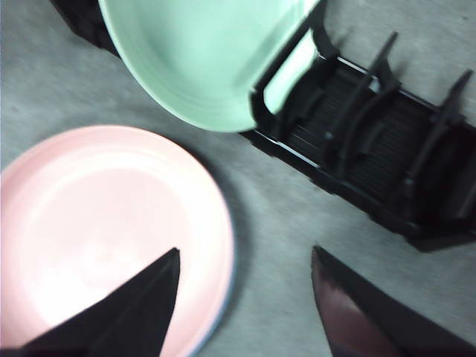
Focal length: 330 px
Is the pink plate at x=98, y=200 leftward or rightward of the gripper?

Left

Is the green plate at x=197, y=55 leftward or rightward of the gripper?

Left

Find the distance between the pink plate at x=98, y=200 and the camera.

29.2 cm

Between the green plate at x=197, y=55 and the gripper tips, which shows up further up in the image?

The green plate at x=197, y=55

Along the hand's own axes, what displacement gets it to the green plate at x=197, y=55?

Left by 3.8 cm / up by 6.6 cm / forward by 18.2 cm

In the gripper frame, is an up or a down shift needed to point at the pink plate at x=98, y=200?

Down

